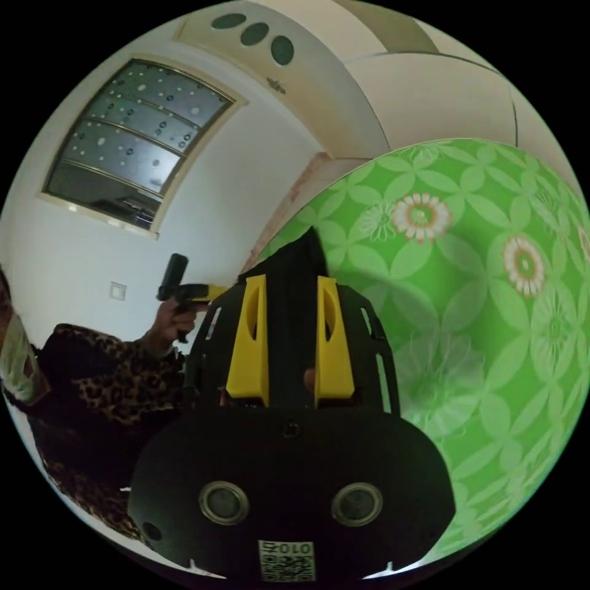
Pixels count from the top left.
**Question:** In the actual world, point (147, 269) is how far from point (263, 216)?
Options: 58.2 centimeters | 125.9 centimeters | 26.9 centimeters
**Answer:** 125.9 centimeters

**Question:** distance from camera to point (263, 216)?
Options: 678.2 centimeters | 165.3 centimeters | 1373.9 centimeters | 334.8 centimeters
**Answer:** 165.3 centimeters

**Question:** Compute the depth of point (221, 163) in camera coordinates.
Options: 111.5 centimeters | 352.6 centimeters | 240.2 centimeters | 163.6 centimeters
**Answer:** 111.5 centimeters

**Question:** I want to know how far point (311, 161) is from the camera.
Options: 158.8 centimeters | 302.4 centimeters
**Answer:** 158.8 centimeters

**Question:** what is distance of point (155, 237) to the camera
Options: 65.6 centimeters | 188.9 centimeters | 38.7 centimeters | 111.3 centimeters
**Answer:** 111.3 centimeters

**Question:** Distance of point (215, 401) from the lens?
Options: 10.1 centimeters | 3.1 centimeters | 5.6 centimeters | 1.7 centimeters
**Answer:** 5.6 centimeters

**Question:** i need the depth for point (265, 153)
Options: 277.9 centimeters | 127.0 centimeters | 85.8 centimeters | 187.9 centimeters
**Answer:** 127.0 centimeters

